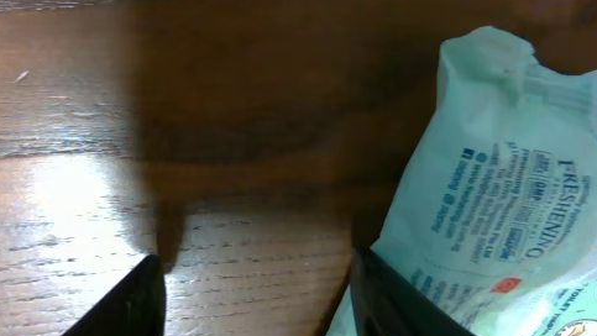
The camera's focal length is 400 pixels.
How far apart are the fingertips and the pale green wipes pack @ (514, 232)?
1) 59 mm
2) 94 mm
1)
